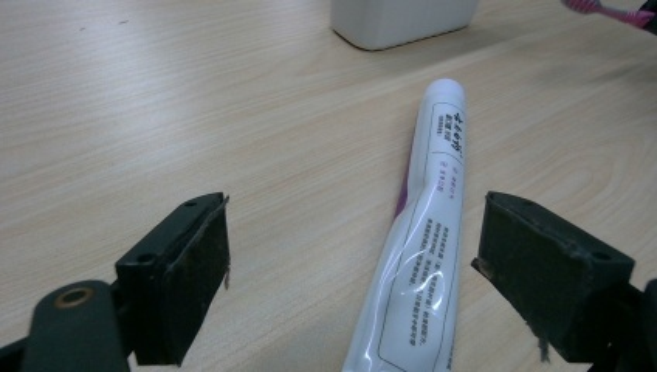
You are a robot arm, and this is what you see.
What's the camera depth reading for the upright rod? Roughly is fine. Not in the image.
Which has the lower depth value, the spot at x=412, y=166 or the toothpaste tube? The toothpaste tube.
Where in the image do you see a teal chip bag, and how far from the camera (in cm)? Not in the image.
